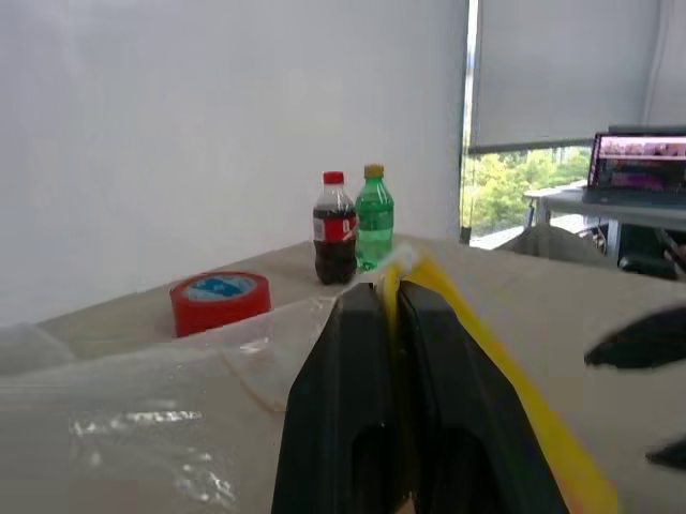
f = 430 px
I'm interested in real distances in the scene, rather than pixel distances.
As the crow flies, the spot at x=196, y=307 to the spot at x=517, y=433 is seventeen inches.
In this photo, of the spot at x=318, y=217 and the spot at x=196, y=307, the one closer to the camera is the spot at x=196, y=307.
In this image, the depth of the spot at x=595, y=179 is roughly fifty-two inches.
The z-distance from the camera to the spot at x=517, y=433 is two inches.
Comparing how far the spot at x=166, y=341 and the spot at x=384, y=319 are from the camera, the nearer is the spot at x=384, y=319.
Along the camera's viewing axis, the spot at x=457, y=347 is three inches out.
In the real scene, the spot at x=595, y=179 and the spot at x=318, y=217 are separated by forty-five inches, point to point.
